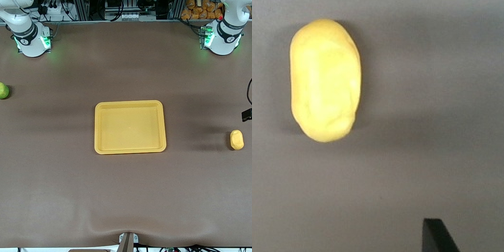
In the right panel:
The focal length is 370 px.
Give your best guess for how wide the potato at (325, 79) is.
(A) 7.6 cm (B) 5.3 cm
B
How long does the potato at (325, 79) measure from end to end?
(A) 9.2 cm (B) 26.7 cm (C) 45.4 cm (D) 15.6 cm
A
